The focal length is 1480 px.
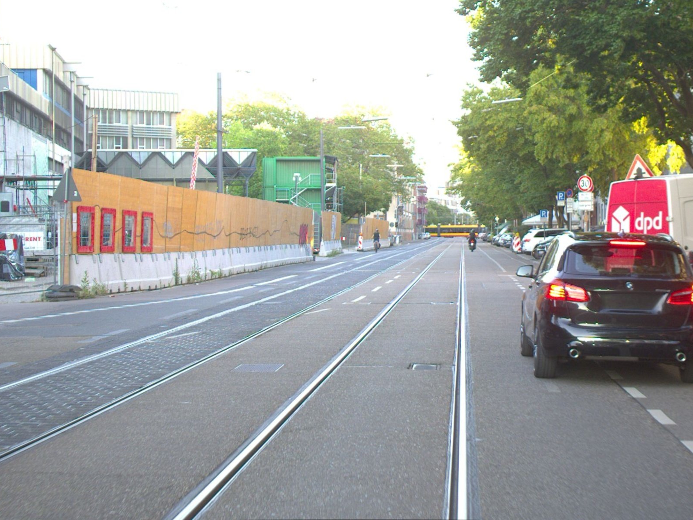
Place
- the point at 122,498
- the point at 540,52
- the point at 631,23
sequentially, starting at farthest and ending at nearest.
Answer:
the point at 540,52 > the point at 631,23 > the point at 122,498

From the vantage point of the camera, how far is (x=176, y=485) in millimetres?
8917

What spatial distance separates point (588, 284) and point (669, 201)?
10.2 m

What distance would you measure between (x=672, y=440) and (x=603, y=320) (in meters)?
4.04

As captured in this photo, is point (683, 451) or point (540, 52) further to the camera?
point (540, 52)

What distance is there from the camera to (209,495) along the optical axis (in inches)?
343

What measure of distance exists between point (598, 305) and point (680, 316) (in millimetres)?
820

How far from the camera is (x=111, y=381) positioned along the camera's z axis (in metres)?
15.1

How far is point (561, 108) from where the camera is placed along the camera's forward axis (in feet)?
182

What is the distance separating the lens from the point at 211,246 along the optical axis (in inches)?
1950

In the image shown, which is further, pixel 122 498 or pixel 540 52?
pixel 540 52

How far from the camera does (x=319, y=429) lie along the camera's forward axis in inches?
449

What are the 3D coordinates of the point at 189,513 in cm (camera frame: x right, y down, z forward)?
(-85, 136, 804)

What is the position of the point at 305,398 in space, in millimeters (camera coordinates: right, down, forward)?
(-375, 1254, 13519)

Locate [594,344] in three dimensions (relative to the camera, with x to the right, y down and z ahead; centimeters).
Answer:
(248, 84, 1481)

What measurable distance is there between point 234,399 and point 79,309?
54.0 feet

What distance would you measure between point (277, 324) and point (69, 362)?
6921mm

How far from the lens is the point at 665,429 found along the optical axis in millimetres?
11703

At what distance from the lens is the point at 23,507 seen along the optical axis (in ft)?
27.0

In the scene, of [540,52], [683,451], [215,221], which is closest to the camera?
[683,451]

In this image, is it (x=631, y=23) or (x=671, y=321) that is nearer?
(x=671, y=321)

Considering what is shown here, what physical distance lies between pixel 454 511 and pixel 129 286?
30.1m

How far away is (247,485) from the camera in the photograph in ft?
29.2
